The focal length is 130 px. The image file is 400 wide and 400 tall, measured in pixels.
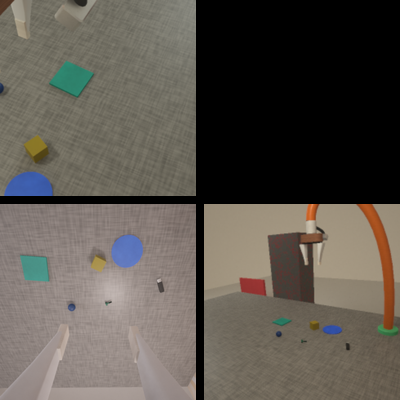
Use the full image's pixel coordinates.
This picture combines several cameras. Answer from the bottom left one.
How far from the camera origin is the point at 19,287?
478 millimetres

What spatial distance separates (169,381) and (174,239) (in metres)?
0.432

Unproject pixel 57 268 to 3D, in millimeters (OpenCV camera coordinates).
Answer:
(-132, -111, 442)

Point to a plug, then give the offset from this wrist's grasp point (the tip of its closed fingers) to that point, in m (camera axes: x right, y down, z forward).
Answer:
[160, 285], offset (0.214, -0.087, 0.316)

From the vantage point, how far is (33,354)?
0.650 metres

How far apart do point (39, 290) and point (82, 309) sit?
0.563ft

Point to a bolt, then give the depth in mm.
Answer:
[107,303], 496 mm

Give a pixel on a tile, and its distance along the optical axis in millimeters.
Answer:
(35, 268), 437 millimeters

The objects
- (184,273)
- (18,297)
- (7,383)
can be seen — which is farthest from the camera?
(7,383)

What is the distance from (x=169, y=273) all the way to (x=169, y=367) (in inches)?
20.38

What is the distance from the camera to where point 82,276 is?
45.6cm

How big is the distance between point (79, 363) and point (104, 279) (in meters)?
0.464

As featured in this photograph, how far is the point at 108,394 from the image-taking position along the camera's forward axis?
77.69 inches

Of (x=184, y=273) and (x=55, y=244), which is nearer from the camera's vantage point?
(x=55, y=244)

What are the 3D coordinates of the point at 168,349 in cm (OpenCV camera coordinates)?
(33.2, 22.2, 63.0)

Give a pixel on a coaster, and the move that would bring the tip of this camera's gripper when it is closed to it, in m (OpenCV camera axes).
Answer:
[127, 251], offset (0.089, -0.186, 0.267)

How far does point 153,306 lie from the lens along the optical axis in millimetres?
514

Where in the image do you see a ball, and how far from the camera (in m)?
(71, 307), 0.486 m

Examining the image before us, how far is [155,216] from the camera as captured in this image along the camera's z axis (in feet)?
1.217

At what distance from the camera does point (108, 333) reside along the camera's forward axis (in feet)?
1.912

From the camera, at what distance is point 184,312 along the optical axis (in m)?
0.526

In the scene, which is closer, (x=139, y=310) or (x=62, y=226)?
(x=62, y=226)

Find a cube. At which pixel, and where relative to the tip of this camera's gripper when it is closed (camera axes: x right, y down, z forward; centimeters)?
(98, 263), offset (0.1, -14.5, 25.5)
